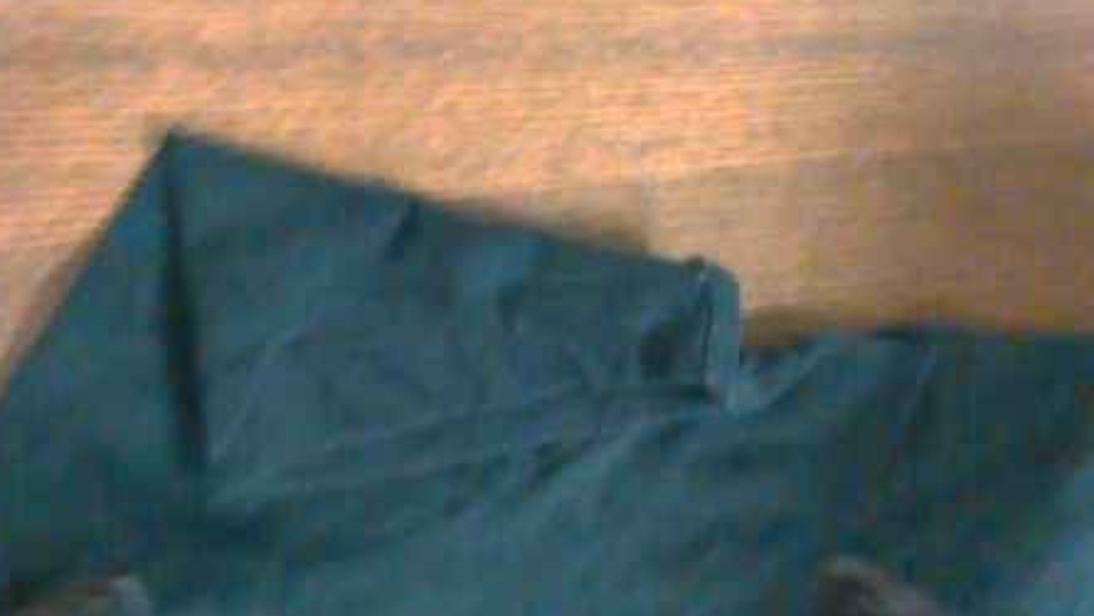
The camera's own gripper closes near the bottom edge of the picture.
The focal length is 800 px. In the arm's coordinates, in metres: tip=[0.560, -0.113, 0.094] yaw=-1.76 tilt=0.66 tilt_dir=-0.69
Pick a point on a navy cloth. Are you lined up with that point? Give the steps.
Navy cloth: at (474, 501)
Spot straight below the gripper: (332, 504)
Error right in the image ≈ 0.036 m
Error up in the image ≈ 0.000 m
Image right, in the arm's axes = (cos(yaw), sin(yaw)) = (cos(-1.76), sin(-1.76)) = (-0.188, -0.982)
Image up, in the arm's axes = (-sin(yaw), cos(yaw)) = (0.982, -0.188)
Move = error right × image right + error up × image up = 0.036 × (-0.188, -0.982) + 0.000 × (0.982, -0.188) = (-0.007, -0.035) m
New position = tip + move = (0.560, -0.113) + (-0.007, -0.035) = (0.553, -0.148) m
Length of the move = √((-0.007)² + (-0.035)²) = 0.036 m
Lined up (within 0.02 m)? 0.036 ≥ 0.02, so no
